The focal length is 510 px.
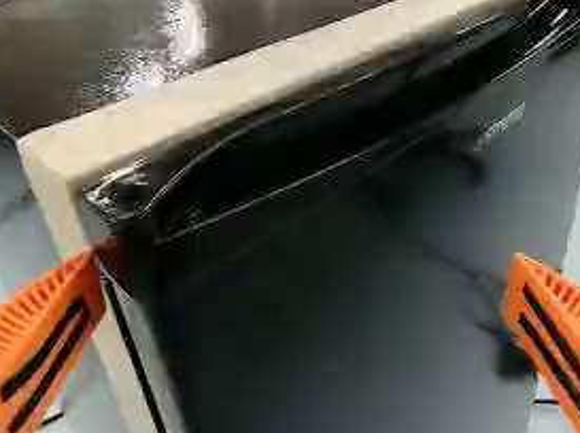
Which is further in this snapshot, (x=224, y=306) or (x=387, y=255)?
(x=387, y=255)

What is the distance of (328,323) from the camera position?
24.8 cm

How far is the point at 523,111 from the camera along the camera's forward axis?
1.062 ft

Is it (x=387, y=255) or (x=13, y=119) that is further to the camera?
(x=387, y=255)

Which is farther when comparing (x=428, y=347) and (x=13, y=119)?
(x=428, y=347)

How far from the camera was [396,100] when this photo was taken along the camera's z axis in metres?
0.237

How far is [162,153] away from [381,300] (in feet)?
0.489

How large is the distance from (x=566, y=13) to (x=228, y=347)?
321 mm

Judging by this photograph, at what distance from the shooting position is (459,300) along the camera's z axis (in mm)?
358

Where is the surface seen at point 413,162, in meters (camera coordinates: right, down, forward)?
(0.061, -0.027, 0.246)

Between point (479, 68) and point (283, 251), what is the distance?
163 millimetres

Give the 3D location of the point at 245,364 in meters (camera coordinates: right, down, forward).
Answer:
(-0.018, 0.059, 0.216)

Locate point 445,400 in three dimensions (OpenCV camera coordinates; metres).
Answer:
(0.121, 0.141, 0.409)

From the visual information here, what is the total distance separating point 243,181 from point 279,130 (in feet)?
0.093

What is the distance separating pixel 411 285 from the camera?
296 mm

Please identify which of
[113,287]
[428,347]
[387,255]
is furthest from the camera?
[428,347]

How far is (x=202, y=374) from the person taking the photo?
0.662 feet

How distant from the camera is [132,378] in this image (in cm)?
23.9

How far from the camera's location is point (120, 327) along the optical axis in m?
0.216

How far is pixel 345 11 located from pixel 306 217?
172 millimetres

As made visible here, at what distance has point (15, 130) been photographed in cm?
20.8

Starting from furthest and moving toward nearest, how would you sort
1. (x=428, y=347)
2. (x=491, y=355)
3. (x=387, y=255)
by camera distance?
(x=491, y=355), (x=428, y=347), (x=387, y=255)

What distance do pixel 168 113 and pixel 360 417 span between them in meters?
0.210
